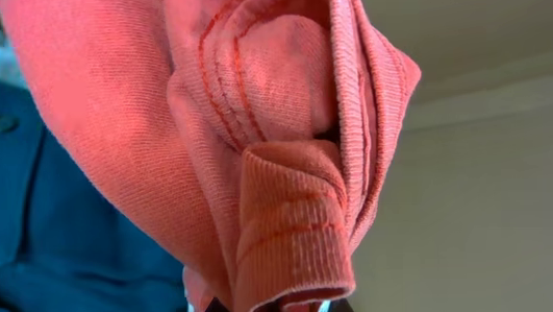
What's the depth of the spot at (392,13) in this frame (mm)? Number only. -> 269
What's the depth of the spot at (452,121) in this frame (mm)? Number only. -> 378
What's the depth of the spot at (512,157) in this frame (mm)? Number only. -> 344
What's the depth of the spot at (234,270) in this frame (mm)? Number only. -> 73
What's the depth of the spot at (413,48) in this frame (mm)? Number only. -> 307
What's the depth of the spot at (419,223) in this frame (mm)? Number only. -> 385
